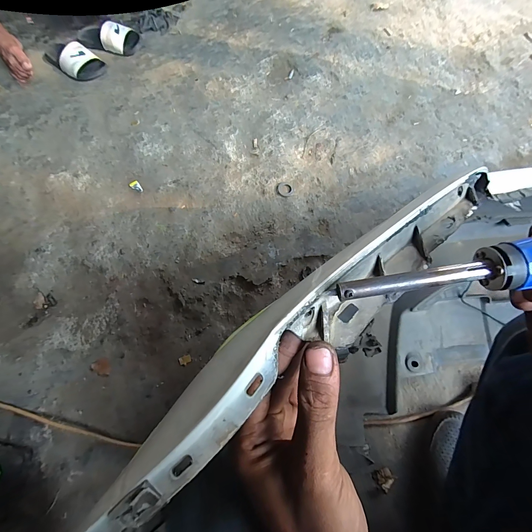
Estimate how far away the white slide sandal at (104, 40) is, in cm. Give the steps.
Opposite edges: (80, 31), (137, 44)
Physical size ≈ 20.3 cm
Apparent size = √((137 − 80)² + (44 − 31)²) = 58 px
Focal length ≈ 280 px
Depth = focal length × physical size / apparent size = 280 × 20.3 / 58 = 98.0 cm
